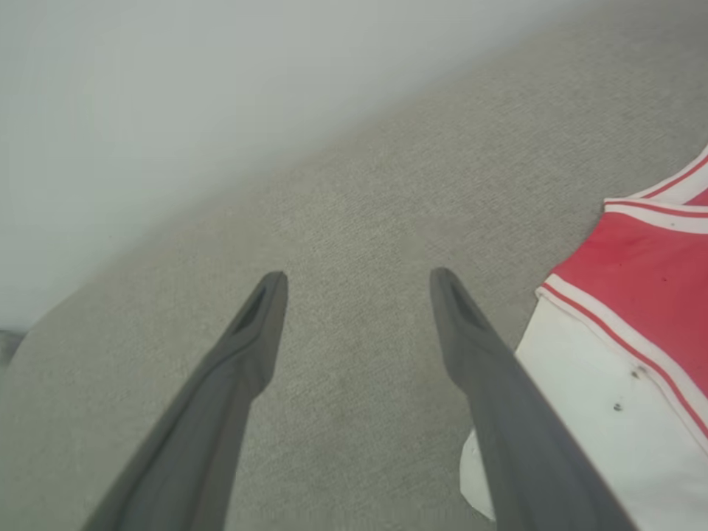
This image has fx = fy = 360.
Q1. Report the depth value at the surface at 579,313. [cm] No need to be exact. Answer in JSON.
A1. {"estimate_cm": 21}

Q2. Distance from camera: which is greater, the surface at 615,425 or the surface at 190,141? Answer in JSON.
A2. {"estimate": "surface at 190,141"}

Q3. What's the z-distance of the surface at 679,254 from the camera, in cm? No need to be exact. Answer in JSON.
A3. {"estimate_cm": 21}

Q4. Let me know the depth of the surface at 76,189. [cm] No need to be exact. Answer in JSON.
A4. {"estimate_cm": 46}

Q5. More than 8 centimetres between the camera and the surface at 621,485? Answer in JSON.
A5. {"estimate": true}

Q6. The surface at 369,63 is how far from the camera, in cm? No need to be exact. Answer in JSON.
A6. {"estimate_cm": 47}

